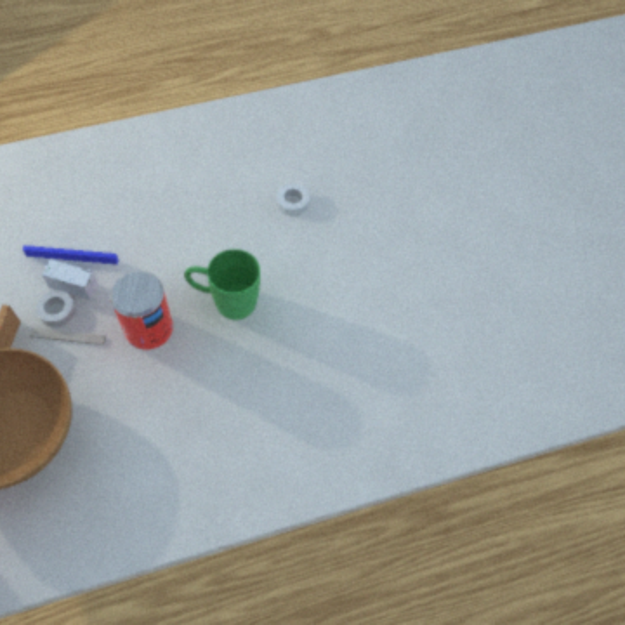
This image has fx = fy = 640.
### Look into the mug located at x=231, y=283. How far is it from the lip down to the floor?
~82 mm

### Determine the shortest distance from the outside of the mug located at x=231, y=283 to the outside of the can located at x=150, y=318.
~45 mm

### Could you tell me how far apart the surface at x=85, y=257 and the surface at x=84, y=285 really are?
~74 mm

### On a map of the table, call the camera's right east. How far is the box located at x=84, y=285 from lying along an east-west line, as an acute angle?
~16°

